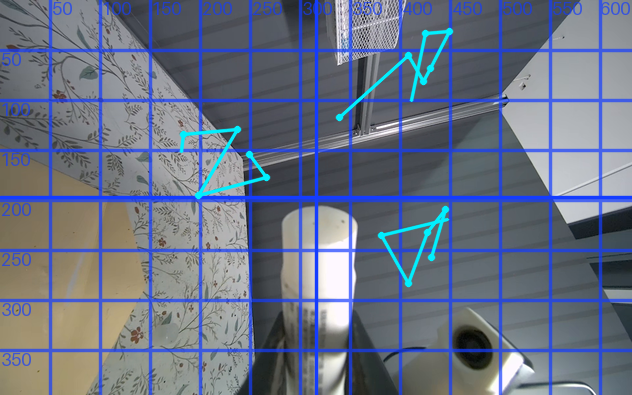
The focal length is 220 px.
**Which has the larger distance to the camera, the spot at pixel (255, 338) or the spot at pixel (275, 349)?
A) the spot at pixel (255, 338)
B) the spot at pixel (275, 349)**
A

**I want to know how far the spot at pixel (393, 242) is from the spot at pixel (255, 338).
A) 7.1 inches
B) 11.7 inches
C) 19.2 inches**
C

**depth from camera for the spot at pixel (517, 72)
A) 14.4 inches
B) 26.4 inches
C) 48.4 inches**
B

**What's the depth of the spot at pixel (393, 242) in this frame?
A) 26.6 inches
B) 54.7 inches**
A

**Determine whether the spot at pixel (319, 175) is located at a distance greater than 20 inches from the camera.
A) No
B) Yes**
B

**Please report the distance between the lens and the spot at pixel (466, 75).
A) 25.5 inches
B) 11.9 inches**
A

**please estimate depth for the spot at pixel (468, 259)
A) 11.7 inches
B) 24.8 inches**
B

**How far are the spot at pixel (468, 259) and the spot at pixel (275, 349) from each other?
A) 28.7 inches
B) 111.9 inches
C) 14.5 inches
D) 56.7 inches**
A

